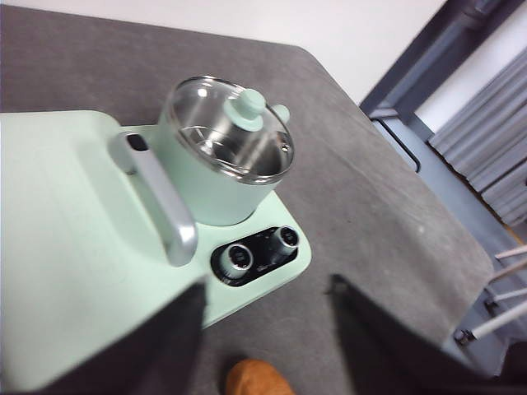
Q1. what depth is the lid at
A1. 0.42 m

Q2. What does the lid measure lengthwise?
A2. 0.15 m

